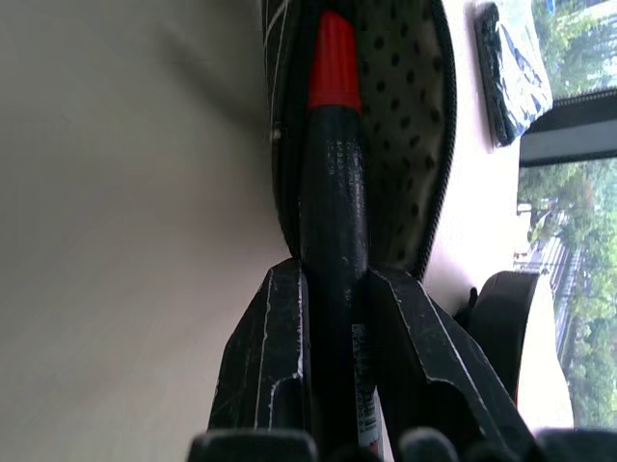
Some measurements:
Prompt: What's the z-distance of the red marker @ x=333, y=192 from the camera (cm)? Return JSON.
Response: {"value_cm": 9.4}

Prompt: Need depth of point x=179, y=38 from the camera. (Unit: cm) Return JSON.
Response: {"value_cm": 16.7}

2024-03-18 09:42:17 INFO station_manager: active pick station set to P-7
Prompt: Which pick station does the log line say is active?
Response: The active pick station is P-7.

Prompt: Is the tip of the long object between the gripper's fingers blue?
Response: No, it is red.

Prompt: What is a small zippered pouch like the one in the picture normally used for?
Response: It is used for storing and carrying small items such as pens.

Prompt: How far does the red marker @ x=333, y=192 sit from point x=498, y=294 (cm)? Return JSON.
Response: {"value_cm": 32.5}

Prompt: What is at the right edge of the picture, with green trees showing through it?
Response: A window

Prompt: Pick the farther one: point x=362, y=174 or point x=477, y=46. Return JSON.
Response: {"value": "point x=477, y=46"}

